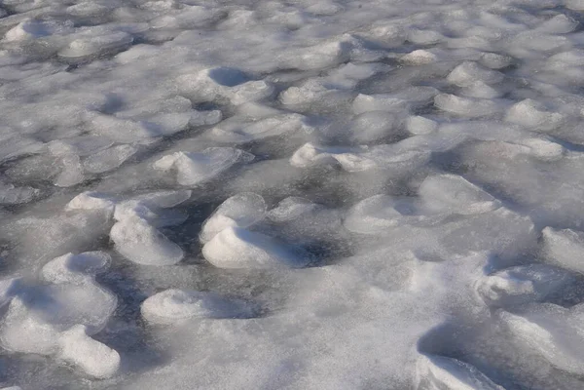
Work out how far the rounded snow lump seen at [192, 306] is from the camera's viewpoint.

About 321.3 centimetres.

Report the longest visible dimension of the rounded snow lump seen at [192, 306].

33.0 centimetres or so.

